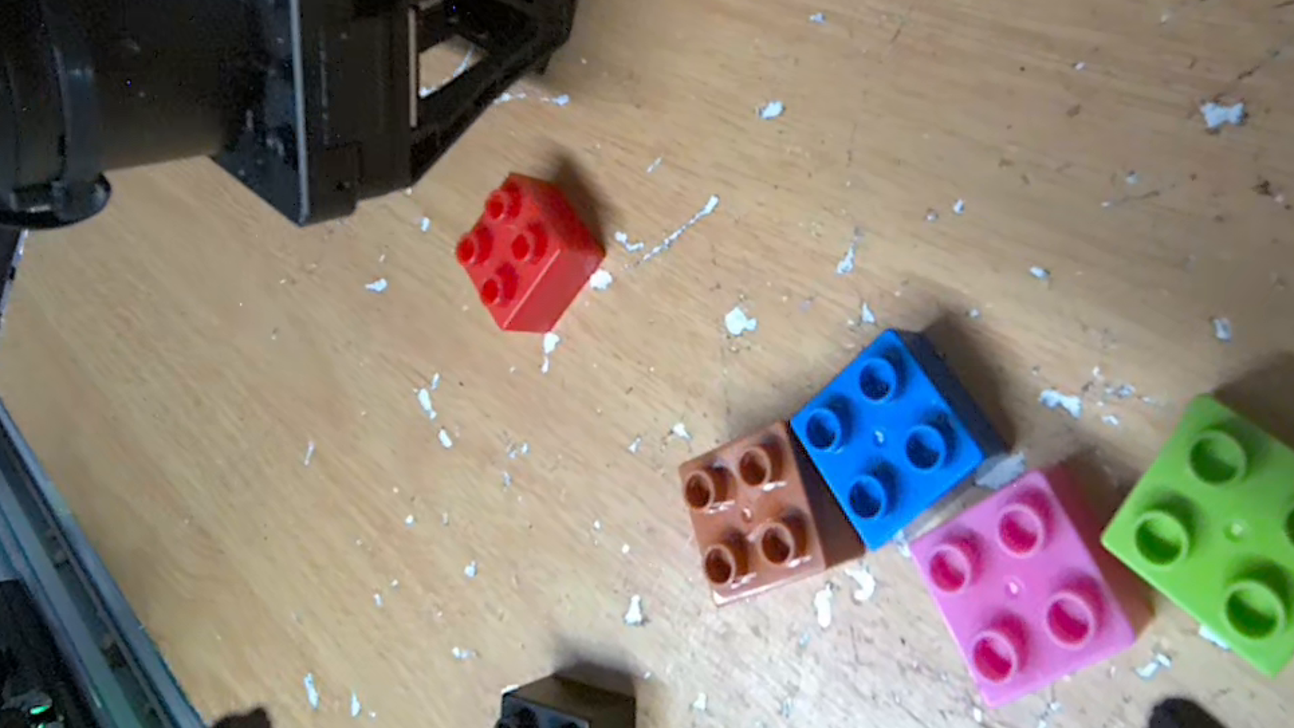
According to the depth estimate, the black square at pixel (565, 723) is nine inches from the camera.
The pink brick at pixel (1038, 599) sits seven inches from the camera.
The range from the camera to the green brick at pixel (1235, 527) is six inches.
